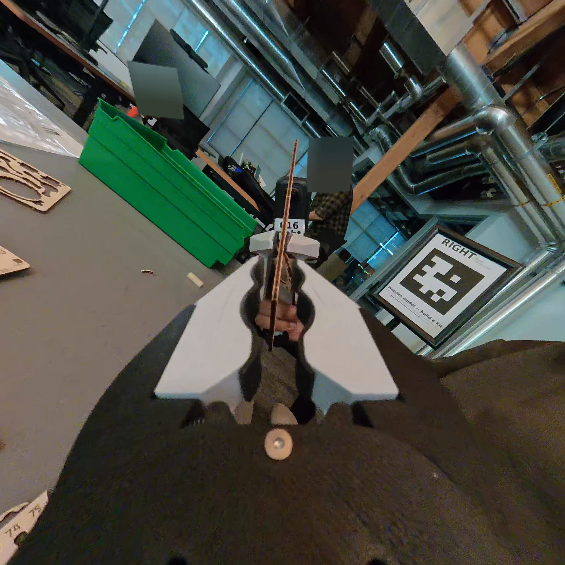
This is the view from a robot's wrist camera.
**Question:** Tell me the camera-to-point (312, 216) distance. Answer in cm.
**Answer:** 229 centimetres.

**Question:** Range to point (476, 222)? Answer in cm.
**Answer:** 292 centimetres.

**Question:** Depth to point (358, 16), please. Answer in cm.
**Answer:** 315 centimetres.

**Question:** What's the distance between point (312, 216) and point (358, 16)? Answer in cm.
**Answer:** 310 centimetres.

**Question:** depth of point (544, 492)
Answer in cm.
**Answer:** 17 centimetres.

